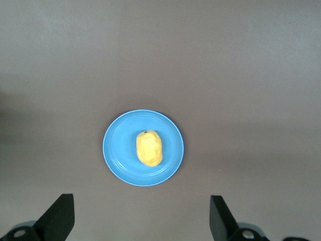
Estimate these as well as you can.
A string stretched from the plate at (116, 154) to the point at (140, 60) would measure 24.3 cm.
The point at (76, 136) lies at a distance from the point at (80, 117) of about 5.1 cm.
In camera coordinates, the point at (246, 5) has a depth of 51.4 cm.
